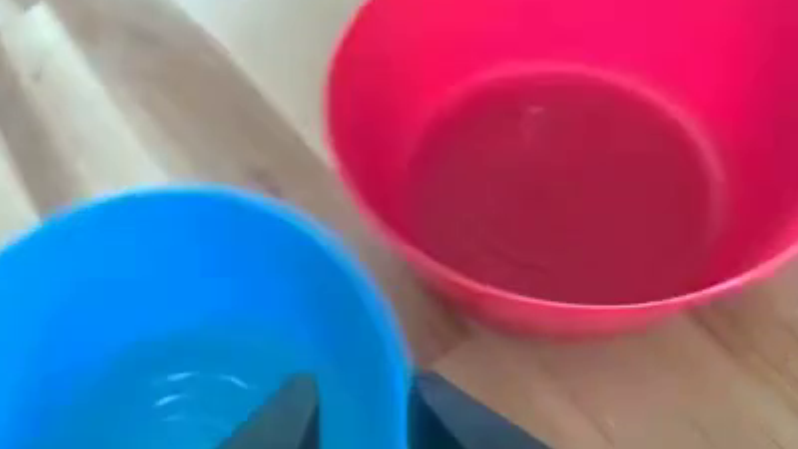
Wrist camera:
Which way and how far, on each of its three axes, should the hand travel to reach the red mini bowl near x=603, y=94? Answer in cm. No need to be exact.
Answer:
right: 8 centimetres / up: 4 centimetres / forward: 11 centimetres
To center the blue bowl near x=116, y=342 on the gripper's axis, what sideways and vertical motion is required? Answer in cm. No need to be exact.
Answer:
left: 6 centimetres / down: 2 centimetres
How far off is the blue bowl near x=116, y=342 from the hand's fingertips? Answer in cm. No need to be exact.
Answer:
10 centimetres
